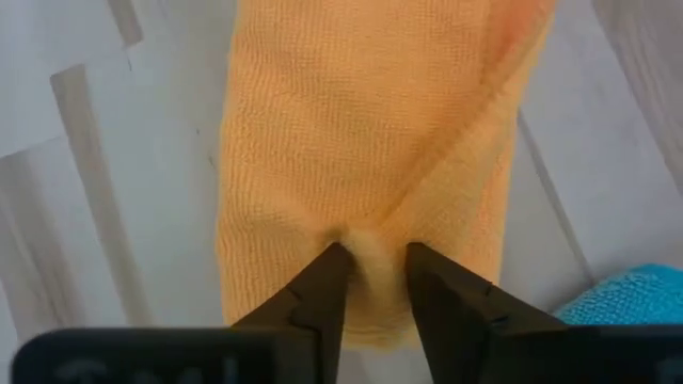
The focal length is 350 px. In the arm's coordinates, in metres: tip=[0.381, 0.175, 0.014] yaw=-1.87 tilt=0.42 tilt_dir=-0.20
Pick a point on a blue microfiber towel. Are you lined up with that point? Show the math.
Blue microfiber towel: at (636, 298)
Spot straight below the gripper: (375, 252)
Gap right in the image ≈ 0.088 m
Gap up in the image ≈ -0.017 m
Image right, in the arm's axes = (cos(yaw), sin(yaw)) = (cos(-1.87), sin(-1.87)) = (-0.295, -0.956)
Image up, in the arm's axes = (-sin(yaw), cos(yaw)) = (0.956, -0.295)
Move = gap right · image right + gap up · image up = 0.088 · (-0.295, -0.956) + (-0.017) · (0.956, -0.295) = (-0.042, -0.079) m
Target = tip + move = (0.381, 0.175) + (-0.042, -0.079) = (0.339, 0.096) m
Length of the move = √((-0.042)² + (-0.079)²) = 0.089 m
Lined up (within 0.02 m)? 0.089 ≥ 0.02, so no
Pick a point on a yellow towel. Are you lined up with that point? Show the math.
Yellow towel: at (376, 83)
Spot straight below the gripper: (375, 252)
Gap right in the image ≈ 0.002 m
Gap up in the image ≈ 0.058 m
Image right, in the arm's axes = (cos(yaw), sin(yaw)) = (cos(-1.87), sin(-1.87)) = (-0.295, -0.956)
Image up, in the arm's axes = (-sin(yaw), cos(yaw)) = (0.956, -0.295)
Move = gap right · image right + gap up · image up = 0.002 · (-0.295, -0.956) + 0.058 · (0.956, -0.295) = (0.055, -0.019) m
Target = tip + move = (0.381, 0.175) + (0.055, -0.019) = (0.436, 0.156) m
Length of the move = √(0.055² + (-0.019)²) = 0.058 m
Lined up (within 0.02 m)? 0.058 ≥ 0.02, so no
